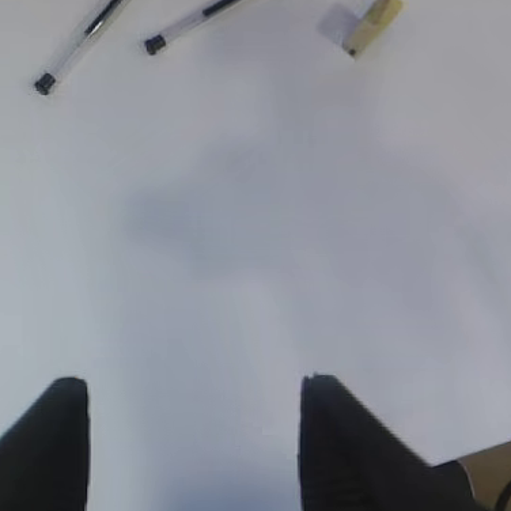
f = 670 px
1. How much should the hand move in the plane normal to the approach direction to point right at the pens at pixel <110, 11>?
43 mm to the left, then 62 mm up.
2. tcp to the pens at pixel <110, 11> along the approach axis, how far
275 mm.
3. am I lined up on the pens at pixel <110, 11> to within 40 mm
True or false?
False.
